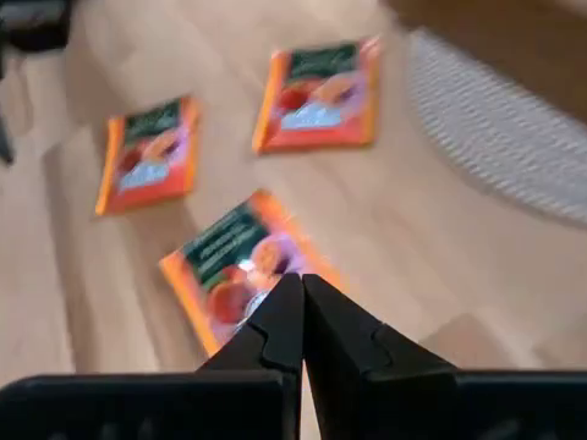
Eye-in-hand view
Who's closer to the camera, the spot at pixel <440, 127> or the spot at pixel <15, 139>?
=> The spot at pixel <440, 127>.
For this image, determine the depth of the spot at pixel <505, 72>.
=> Roughly 18.9 cm.
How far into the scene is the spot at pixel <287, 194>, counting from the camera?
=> Roughly 20.4 cm.
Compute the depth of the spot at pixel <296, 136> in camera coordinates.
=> Roughly 21.5 cm.
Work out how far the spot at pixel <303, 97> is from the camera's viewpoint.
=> Roughly 22.9 cm.
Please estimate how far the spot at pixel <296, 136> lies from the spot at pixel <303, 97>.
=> Roughly 2.9 cm.
